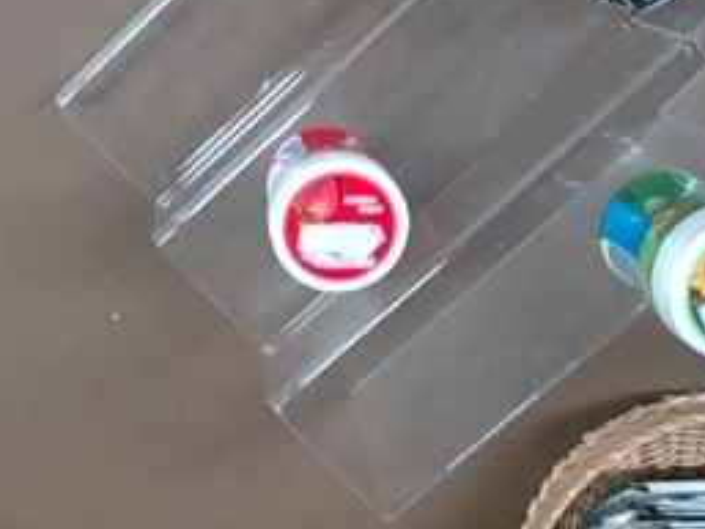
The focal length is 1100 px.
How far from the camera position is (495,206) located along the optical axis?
22.32 inches

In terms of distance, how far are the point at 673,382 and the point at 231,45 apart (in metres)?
0.315

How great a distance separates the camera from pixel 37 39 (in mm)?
536

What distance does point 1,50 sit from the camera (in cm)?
53.5

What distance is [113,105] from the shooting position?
0.548m

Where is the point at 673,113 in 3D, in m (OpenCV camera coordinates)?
(0.160, -0.076, 0.557)

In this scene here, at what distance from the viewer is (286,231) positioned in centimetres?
39.8

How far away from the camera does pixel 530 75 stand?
572mm

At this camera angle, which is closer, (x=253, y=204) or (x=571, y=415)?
(x=253, y=204)

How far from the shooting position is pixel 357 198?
39.3cm

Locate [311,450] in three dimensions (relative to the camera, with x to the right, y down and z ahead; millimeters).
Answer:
(-24, 106, 621)

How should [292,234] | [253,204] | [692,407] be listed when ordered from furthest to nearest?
[692,407] → [253,204] → [292,234]

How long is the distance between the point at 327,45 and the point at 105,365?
212 millimetres

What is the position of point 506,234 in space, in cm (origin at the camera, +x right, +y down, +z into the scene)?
(8.0, -1.6, 57.7)

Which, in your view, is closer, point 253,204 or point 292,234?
point 292,234

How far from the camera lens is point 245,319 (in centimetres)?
57.8

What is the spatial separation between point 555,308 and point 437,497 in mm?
167

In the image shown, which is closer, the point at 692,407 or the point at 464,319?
the point at 464,319

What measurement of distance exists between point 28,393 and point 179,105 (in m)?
0.182

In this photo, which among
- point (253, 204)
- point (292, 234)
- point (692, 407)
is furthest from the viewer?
point (692, 407)

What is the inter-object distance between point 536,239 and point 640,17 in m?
0.113

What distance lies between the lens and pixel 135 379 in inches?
23.49

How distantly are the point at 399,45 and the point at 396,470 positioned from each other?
216 millimetres
